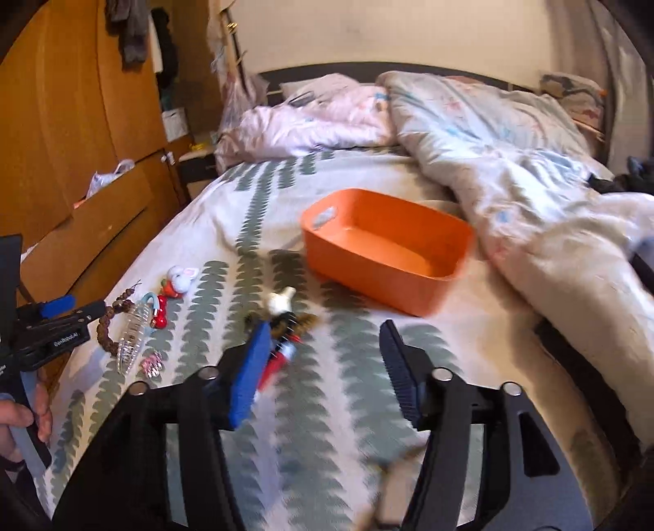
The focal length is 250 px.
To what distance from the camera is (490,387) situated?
0.176m

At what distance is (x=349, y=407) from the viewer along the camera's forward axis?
18.1 centimetres

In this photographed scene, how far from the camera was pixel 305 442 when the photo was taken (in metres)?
0.161

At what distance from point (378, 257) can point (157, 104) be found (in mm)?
1615

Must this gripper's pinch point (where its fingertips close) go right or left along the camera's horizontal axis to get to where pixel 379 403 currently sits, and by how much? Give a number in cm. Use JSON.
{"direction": "right", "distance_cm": 4.5}

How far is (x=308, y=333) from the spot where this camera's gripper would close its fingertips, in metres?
0.129

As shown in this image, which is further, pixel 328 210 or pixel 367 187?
pixel 367 187

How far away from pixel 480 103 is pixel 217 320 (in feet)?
4.151

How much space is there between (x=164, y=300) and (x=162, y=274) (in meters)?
0.076

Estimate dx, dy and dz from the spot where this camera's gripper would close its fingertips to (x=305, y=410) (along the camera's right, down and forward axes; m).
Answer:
(-0.016, 0.086, 0.053)

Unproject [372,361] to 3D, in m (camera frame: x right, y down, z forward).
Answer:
(0.044, 0.090, 0.214)

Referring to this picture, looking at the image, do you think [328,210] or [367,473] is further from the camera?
[328,210]

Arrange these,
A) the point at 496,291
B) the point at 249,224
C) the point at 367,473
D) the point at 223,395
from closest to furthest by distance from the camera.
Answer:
the point at 223,395, the point at 367,473, the point at 496,291, the point at 249,224

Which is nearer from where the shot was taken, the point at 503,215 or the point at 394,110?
the point at 503,215

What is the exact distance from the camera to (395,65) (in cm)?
118.0

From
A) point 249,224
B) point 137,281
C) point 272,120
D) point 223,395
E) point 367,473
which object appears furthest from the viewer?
point 272,120

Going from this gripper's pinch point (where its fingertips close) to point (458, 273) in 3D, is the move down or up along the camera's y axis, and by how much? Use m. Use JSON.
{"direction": "up", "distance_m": 0.026}

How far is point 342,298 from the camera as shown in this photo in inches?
11.29

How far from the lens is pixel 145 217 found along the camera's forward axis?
3.404 feet

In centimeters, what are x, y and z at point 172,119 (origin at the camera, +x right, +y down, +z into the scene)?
(-105.8, -99.9, 133.7)

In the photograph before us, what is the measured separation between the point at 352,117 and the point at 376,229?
2.341 feet

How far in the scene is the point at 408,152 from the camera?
74.8 centimetres

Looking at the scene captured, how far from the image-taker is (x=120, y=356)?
242 millimetres

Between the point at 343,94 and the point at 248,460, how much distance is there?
1164mm

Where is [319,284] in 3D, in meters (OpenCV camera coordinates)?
(-0.005, 0.028, 0.314)

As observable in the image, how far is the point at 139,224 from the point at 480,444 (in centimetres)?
137.6

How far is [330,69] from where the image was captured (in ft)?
4.012
